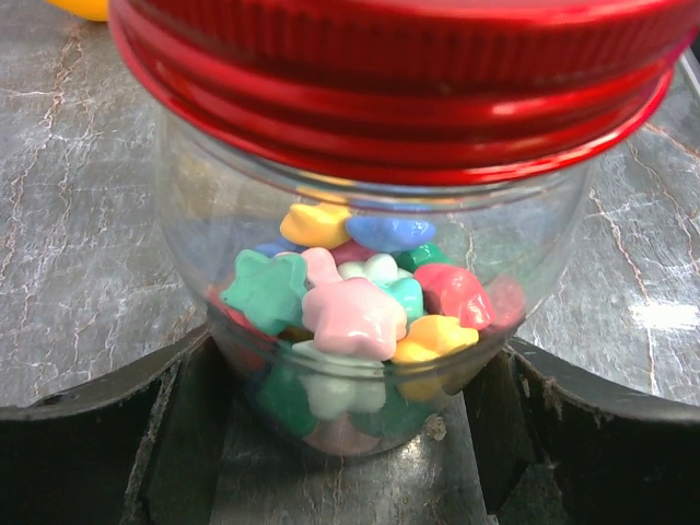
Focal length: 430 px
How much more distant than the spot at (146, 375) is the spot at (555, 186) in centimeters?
11.7 cm

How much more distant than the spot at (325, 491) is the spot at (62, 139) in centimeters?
7.1 cm

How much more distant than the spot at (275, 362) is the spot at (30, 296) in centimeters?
5.3 cm

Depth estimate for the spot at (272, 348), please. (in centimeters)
10.0 cm

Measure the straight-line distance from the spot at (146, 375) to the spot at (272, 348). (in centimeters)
2.7 cm

